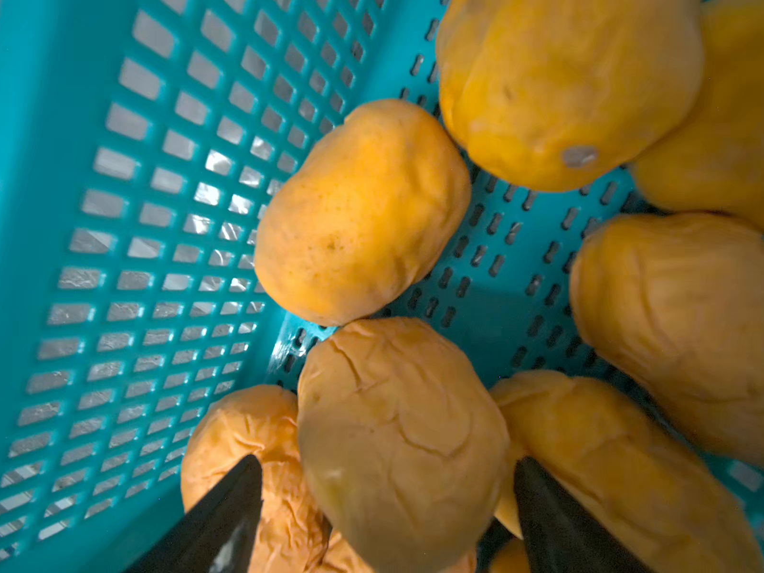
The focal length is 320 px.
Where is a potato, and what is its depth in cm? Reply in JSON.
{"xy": [401, 424], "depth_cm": 8.7}
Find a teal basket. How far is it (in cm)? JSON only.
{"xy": [153, 110], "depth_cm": 8.3}
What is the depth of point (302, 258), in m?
0.103
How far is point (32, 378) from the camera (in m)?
0.088
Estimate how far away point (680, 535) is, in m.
0.088
